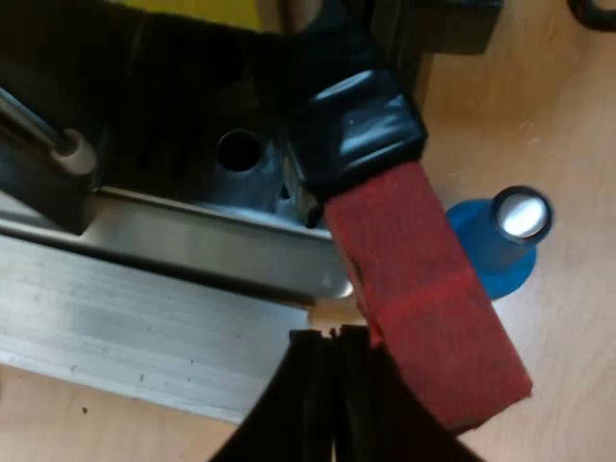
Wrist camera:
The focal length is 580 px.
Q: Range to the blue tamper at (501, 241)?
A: Somewhere near 9 inches.
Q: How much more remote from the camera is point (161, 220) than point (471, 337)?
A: By about 5 inches.
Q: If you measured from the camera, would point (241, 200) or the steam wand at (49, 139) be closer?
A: The steam wand at (49, 139) is in front.
